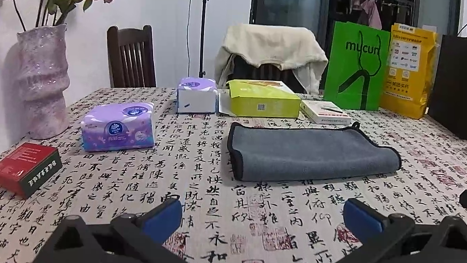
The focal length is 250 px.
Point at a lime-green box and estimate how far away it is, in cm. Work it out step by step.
Location: (252, 98)
Opposite edges: (230, 97), (300, 99)
Span in pixels = sqrt((300 - 230)**2 + (99 - 97)**2) = 70 px
Physical span ~ 16.8 cm
Distance = focal length * physical span / span in pixels = 250 * 16.8 / 70 = 60.0 cm
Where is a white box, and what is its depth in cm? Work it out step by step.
Location: (195, 93)
Opposite edges: (176, 95), (217, 95)
Span in pixels = 217 - 176 = 41 px
Physical span ~ 9.8 cm
Distance = focal length * physical span / span in pixels = 250 * 9.8 / 41 = 59.8 cm
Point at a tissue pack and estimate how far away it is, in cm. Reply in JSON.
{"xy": [116, 125], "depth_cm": 37.3}
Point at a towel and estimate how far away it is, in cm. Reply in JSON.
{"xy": [294, 48], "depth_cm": 148.2}
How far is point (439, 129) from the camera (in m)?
0.68
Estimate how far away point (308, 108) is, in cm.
65.5
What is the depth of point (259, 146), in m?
0.44
